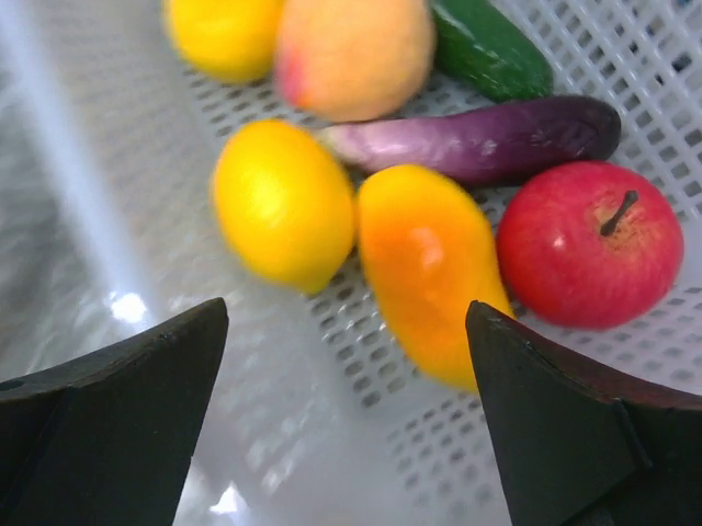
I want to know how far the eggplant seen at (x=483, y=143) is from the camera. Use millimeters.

211

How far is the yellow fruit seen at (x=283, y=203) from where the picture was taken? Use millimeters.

188

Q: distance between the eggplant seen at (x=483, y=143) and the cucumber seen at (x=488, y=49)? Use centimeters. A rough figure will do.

5

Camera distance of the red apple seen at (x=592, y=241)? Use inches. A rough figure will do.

7

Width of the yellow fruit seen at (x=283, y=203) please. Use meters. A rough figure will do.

0.08

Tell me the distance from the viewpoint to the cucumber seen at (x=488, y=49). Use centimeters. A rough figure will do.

22

